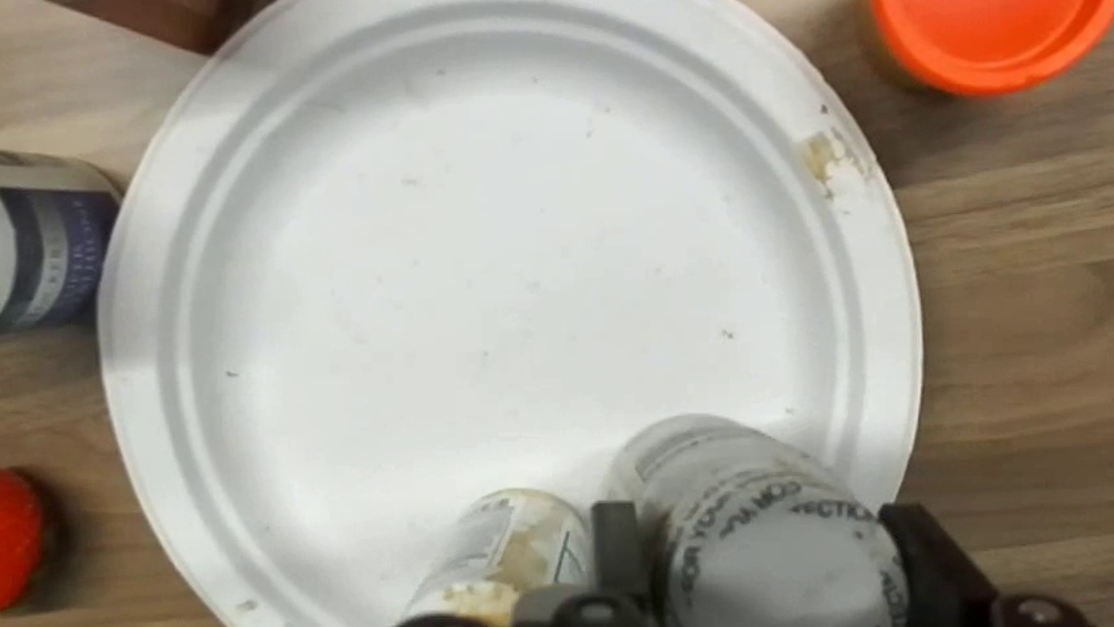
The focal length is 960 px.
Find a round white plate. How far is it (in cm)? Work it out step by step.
Location: (530, 243)
Edges: (107, 402), (871, 147)
Size in pixels = √((871 - 107)² + (402 - 147)²) = 805 px
Physical size ≈ 21.4 cm
Distance = focal length × physical size / size in pixels = 960 × 21.4 / 805 = 25.5 cm
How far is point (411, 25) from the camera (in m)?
0.238
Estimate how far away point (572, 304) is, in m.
0.269
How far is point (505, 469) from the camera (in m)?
0.282
